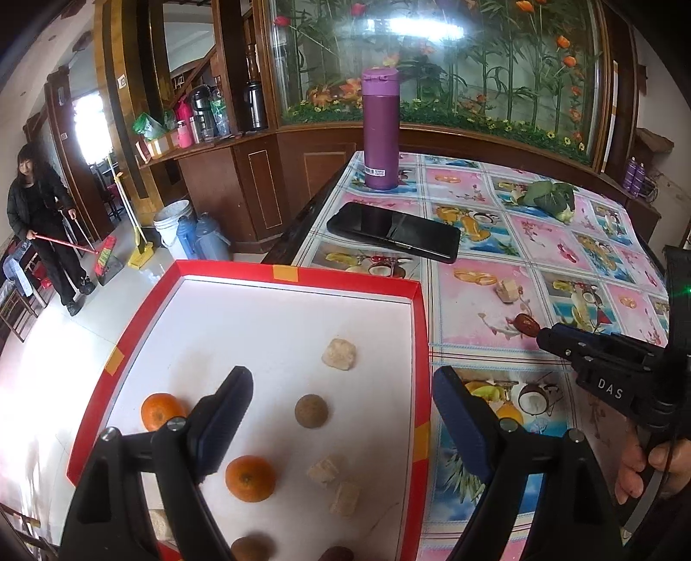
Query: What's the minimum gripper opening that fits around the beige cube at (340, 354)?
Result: 23 mm
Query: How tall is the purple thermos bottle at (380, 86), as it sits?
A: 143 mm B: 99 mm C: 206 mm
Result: C
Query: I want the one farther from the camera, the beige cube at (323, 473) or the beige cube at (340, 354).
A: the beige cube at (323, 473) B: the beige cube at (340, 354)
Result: B
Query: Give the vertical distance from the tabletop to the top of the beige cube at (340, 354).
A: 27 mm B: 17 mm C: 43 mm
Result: A
